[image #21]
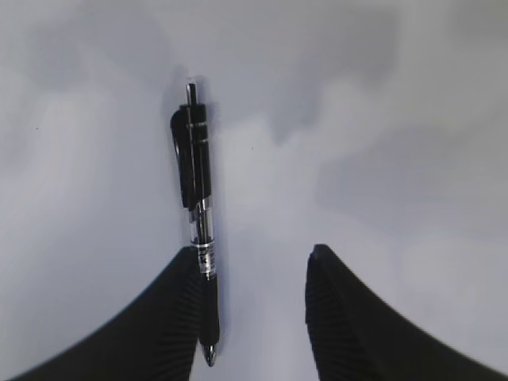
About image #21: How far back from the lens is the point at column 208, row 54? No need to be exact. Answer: Approx. 0.17m.
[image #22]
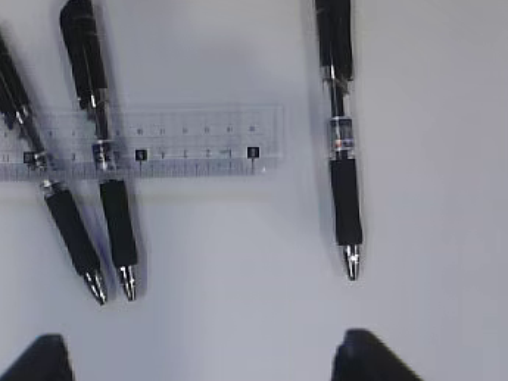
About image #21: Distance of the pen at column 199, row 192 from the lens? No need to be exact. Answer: Approx. 0.18m.
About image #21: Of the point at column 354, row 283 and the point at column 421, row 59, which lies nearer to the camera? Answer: The point at column 354, row 283.
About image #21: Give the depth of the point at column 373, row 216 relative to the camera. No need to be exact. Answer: Approx. 0.20m.
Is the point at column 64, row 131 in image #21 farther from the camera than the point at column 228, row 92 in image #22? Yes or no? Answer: No.
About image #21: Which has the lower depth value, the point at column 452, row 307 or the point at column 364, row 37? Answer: The point at column 364, row 37.
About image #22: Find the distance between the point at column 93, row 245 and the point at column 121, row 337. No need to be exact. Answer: Approx. 0.04m.
